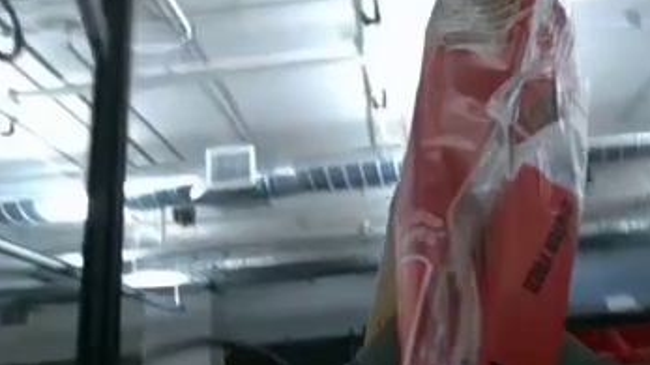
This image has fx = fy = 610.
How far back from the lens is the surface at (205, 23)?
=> Looks like 3003 mm.
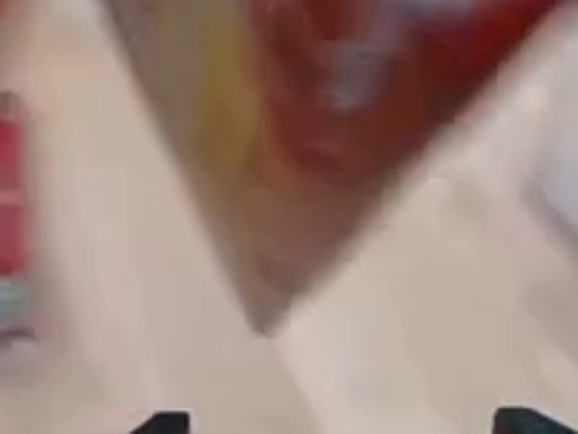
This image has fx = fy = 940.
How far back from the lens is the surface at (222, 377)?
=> Looks like 336 mm.
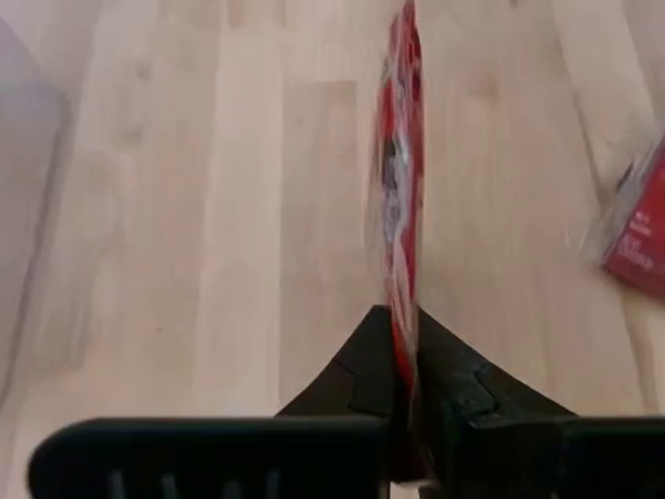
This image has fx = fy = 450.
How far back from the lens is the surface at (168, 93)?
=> Looks like 309 mm.
